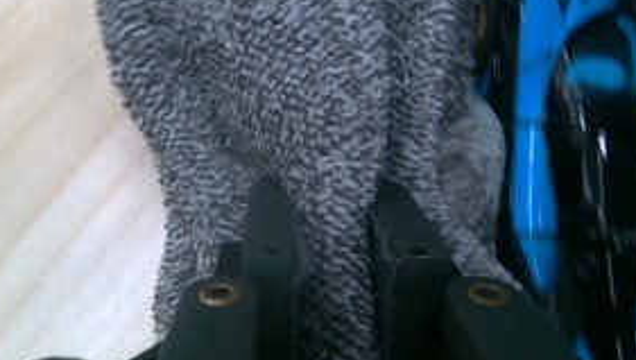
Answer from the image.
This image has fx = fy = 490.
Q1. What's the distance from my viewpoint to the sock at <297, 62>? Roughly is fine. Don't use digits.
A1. Nine centimetres

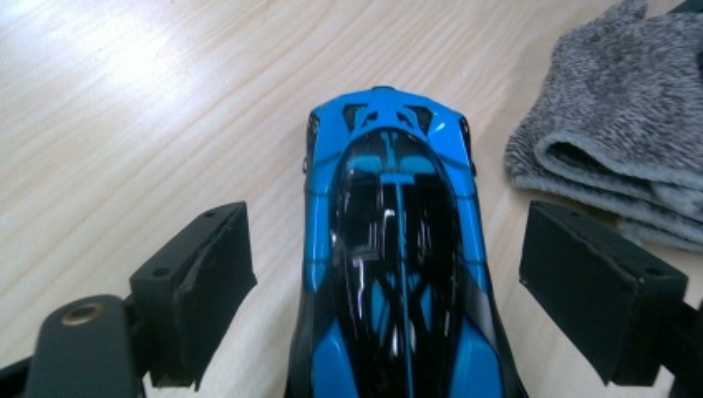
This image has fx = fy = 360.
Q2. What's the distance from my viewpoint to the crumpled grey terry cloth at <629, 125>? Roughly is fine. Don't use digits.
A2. Thirteen centimetres

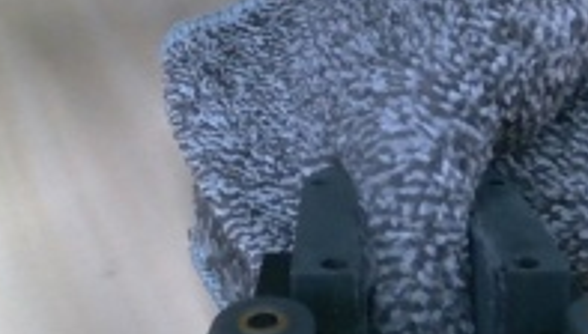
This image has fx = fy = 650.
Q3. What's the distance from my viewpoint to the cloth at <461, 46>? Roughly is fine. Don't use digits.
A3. Nine centimetres

